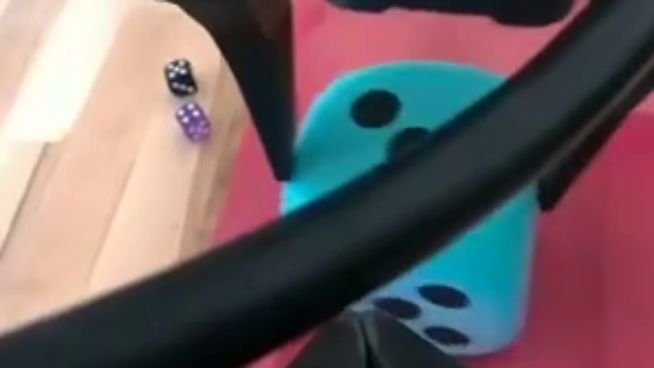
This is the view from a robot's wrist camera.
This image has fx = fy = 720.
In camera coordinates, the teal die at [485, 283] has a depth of 210mm.
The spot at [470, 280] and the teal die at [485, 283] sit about 5mm from each other.
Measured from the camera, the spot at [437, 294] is 215mm away.
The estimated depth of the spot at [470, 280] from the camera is 209mm.
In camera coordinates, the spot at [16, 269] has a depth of 330mm.
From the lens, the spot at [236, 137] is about 353mm away.
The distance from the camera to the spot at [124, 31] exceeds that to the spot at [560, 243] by 118mm.
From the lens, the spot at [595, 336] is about 269mm away.
